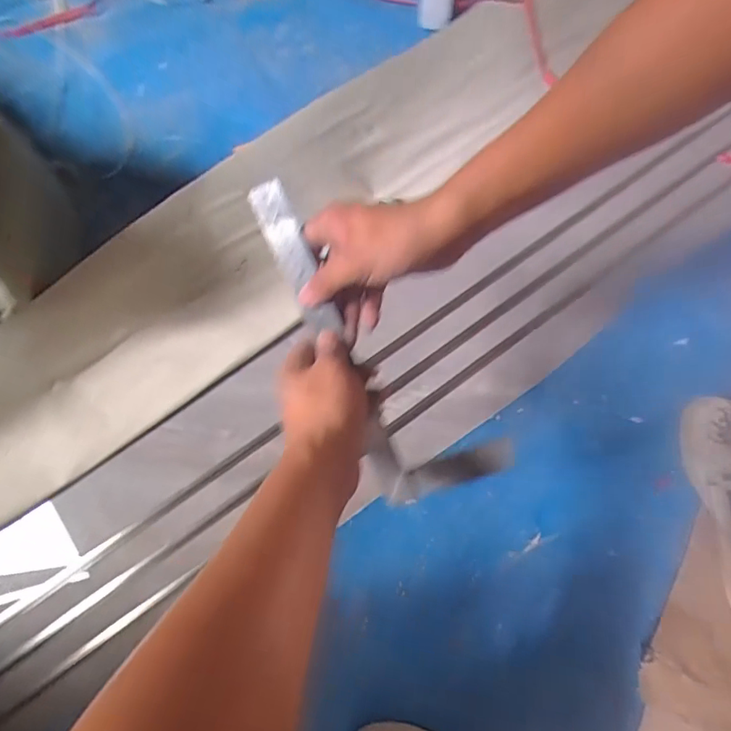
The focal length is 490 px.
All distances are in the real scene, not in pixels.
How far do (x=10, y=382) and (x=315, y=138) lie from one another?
1.638ft

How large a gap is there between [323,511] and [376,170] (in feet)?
1.855

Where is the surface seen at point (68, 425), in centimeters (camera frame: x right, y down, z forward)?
(-38.5, 7.7, 63.2)

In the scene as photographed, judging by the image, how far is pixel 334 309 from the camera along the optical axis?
0.412 meters

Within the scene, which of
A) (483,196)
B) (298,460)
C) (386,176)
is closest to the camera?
(298,460)

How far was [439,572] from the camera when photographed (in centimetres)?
59.9

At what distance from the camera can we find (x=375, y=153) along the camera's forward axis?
70.8cm

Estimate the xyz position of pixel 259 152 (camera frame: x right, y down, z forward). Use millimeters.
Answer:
(-136, -273, 624)

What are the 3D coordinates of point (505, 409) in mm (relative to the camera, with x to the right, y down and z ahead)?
(182, 57, 630)

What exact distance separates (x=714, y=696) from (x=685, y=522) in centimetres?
18.9

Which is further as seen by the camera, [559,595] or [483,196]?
[559,595]

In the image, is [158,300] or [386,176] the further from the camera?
[386,176]

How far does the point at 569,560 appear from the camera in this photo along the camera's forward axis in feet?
1.992

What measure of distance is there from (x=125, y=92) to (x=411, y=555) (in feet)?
2.608

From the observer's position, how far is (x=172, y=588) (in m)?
0.586

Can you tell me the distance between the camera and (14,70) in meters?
0.750

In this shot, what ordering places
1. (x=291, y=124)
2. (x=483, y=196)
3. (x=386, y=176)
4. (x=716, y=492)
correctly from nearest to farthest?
(x=483, y=196)
(x=716, y=492)
(x=291, y=124)
(x=386, y=176)

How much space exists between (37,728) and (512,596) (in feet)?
1.890

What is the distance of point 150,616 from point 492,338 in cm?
56.0

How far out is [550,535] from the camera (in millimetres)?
611

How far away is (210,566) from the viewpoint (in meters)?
0.246

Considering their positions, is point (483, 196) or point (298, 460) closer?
point (298, 460)

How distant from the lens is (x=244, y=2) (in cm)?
75.6
